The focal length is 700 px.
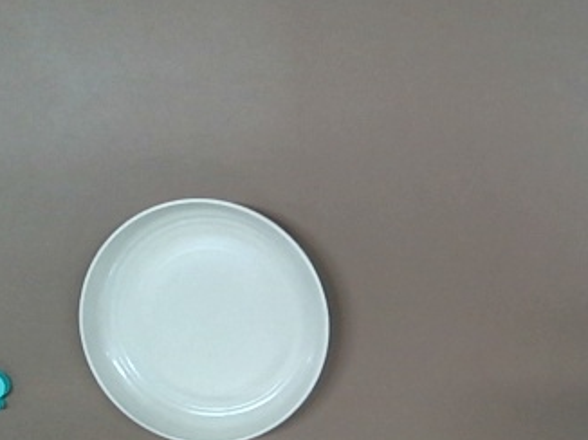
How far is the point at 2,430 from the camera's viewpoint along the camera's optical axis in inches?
24.13

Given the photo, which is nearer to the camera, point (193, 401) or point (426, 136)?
point (426, 136)

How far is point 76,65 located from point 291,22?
17.4cm

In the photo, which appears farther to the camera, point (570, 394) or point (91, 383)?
point (91, 383)

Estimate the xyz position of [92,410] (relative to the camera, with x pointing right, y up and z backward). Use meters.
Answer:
(-0.169, -0.161, -0.599)

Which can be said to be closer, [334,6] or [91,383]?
[334,6]

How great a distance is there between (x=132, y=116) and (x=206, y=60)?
74 mm

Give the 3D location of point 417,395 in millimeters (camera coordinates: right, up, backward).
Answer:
(101, -144, -557)

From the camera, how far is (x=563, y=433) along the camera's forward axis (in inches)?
21.33

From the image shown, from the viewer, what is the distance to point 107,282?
571mm

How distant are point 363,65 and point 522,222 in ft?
0.569

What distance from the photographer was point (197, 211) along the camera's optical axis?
554 mm

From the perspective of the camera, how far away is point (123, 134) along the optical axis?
57.4cm

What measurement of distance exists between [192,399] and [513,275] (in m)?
0.280

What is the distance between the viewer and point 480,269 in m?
0.541

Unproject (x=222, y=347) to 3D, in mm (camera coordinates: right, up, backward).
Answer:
(-57, -104, -572)

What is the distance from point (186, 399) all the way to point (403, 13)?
1.159ft

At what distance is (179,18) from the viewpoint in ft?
1.836

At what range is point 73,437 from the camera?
604 mm

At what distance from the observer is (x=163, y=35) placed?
1.845ft

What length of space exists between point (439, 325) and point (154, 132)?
0.274m
